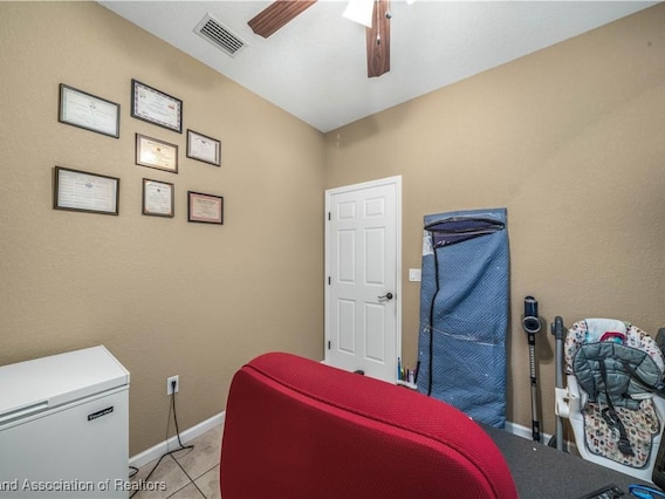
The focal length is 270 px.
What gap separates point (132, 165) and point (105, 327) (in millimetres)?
1008

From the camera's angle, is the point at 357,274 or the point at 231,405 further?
the point at 357,274

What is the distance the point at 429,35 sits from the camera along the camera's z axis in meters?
1.84

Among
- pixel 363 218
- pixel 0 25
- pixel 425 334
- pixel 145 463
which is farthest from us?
pixel 363 218

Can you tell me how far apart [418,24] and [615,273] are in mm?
2028

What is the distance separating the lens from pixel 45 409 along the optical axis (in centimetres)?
103

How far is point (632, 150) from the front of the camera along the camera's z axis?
172cm

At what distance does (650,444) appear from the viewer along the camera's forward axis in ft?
4.63

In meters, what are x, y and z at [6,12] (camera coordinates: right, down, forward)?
(-1.62, -1.18, 1.31)

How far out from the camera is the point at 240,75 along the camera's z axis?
2211mm

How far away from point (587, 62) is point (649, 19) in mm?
307

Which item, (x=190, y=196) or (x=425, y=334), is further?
(x=425, y=334)

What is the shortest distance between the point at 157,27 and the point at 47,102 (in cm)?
84

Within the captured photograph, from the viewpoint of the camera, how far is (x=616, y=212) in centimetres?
175

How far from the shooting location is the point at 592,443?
1.53 metres

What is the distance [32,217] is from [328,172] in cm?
247

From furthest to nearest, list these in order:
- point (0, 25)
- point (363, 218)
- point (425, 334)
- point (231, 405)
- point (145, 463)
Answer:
point (363, 218), point (425, 334), point (145, 463), point (0, 25), point (231, 405)

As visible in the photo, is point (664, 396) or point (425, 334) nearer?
point (664, 396)

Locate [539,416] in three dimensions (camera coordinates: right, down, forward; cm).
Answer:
(149, 121, 198)

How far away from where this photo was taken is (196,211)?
2.01m

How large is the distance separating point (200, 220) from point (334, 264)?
4.97ft

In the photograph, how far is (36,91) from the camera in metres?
1.39

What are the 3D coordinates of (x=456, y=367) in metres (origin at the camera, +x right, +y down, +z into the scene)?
(0.97, 0.93, 2.15)
